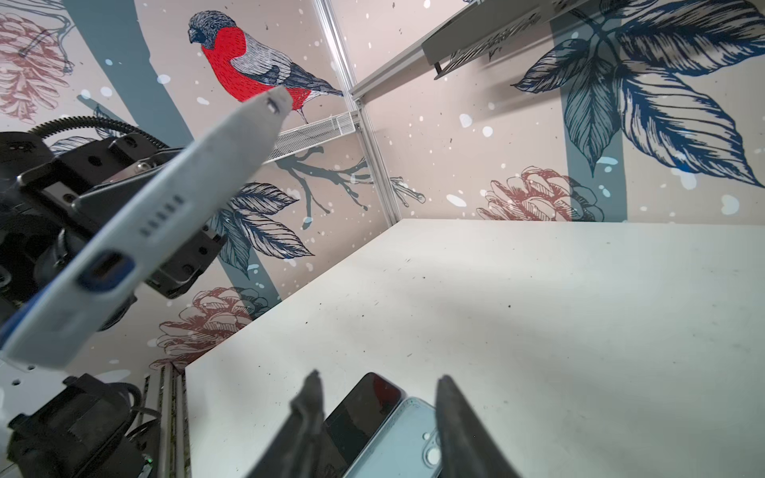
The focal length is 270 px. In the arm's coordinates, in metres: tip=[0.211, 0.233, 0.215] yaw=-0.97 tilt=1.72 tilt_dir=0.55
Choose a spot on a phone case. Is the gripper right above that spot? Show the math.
Phone case: at (402, 452)
Going straight down, the gripper lands: below the image
Error right in the image ≈ -0.040 m
Error up in the image ≈ 0.122 m
Image right, in the arm's axes = (cos(yaw), sin(yaw)) = (cos(-0.97), sin(-0.97)) = (0.565, -0.825)
Image up, in the arm's axes = (-sin(yaw), cos(yaw)) = (0.825, 0.565)
Move = error right · image right + error up · image up = -0.040 · (0.565, -0.825) + 0.122 · (0.825, 0.565) = (0.078, 0.102) m
Goal = tip + move = (0.211, 0.233) + (0.078, 0.102) = (0.289, 0.335) m
Distance to move = √(0.078² + 0.102²) = 0.128 m
Lined up (within 0.02 m)? 0.128 ≥ 0.02, so no
